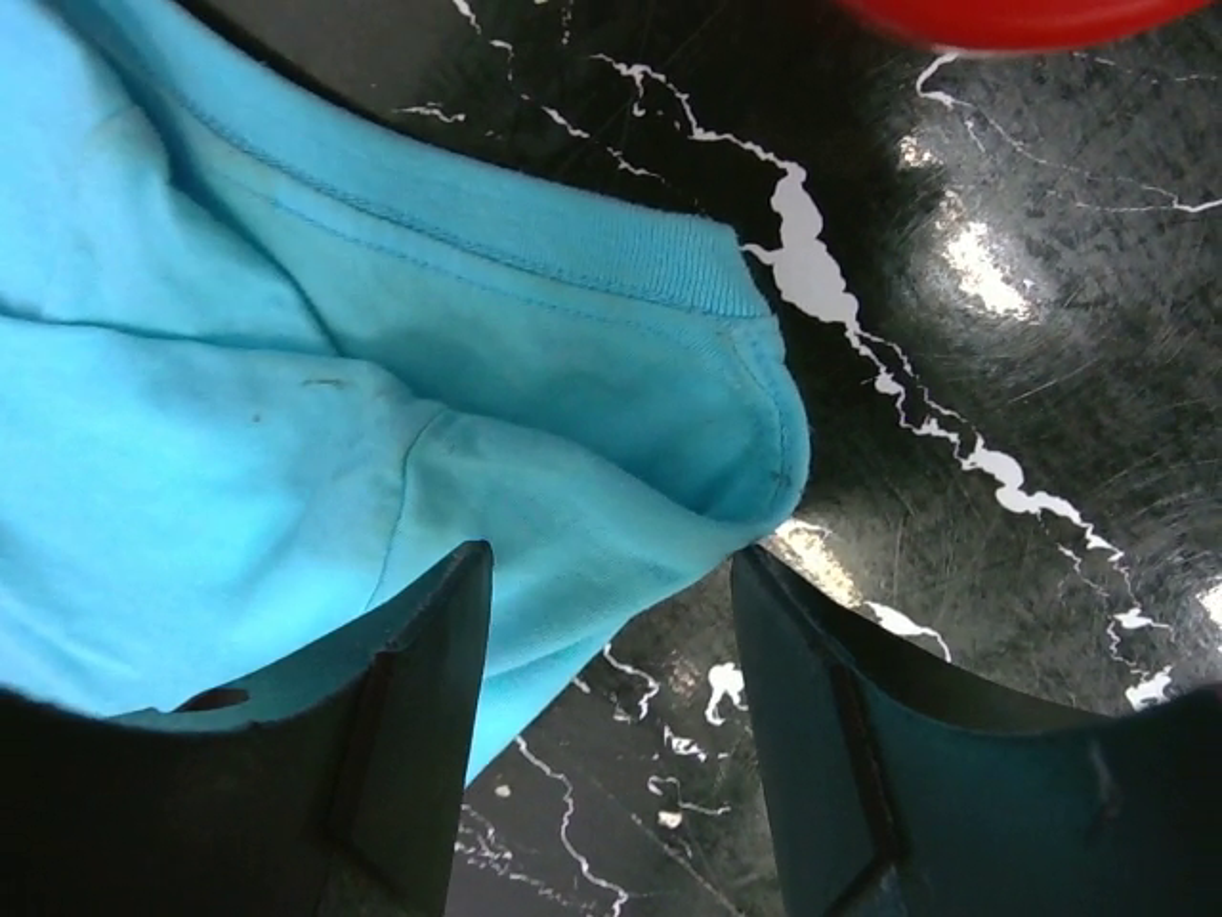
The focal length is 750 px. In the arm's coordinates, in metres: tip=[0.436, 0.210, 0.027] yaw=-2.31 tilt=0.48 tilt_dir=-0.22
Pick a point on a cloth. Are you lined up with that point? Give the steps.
Cloth: at (316, 348)
Spot straight below the gripper: (609, 564)
Gap right in the image ≈ -0.064 m
Gap up in the image ≈ 0.038 m
Image right, in the arm's axes = (cos(yaw), sin(yaw)) = (cos(-2.31), sin(-2.31)) = (-0.674, -0.739)
Image up, in the arm's axes = (-sin(yaw), cos(yaw)) = (0.739, -0.674)
Move = gap right × image right + gap up × image up = -0.064 × (-0.674, -0.739) + 0.038 × (0.739, -0.674) = (0.071, 0.022) m
Goal = tip + move = (0.436, 0.210) + (0.071, 0.022) = (0.507, 0.232) m
Length of the move = √(0.071² + 0.022²) = 0.074 m
Lined up (within 0.02 m)? 0.074 ≥ 0.02, so no
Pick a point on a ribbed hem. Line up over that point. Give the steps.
Ribbed hem: at (575, 237)
Spot straight below the gripper: (609, 564)
Gap right in the image ≈ -0.008 m
Gap up in the image ≈ 0.061 m
Image right, in the arm's axes = (cos(yaw), sin(yaw)) = (cos(-2.31), sin(-2.31)) = (-0.674, -0.739)
Image up, in the arm's axes = (-sin(yaw), cos(yaw)) = (0.739, -0.674)
Move = gap right × image right + gap up × image up = -0.008 × (-0.674, -0.739) + 0.061 × (0.739, -0.674) = (0.050, -0.035) m
Goal = tip + move = (0.436, 0.210) + (0.050, -0.035) = (0.486, 0.175) m
Length of the move = √(0.050² + (-0.035)²) = 0.061 m
Lined up before the move (within 0.02 m)? 0.061 ≥ 0.02, so no
